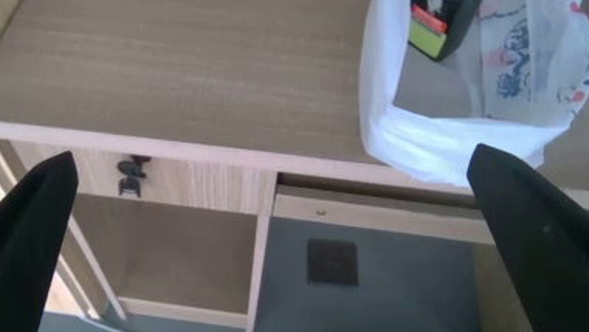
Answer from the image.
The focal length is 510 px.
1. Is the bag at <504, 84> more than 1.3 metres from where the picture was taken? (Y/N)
N
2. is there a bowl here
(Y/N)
N
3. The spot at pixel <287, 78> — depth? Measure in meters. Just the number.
0.513
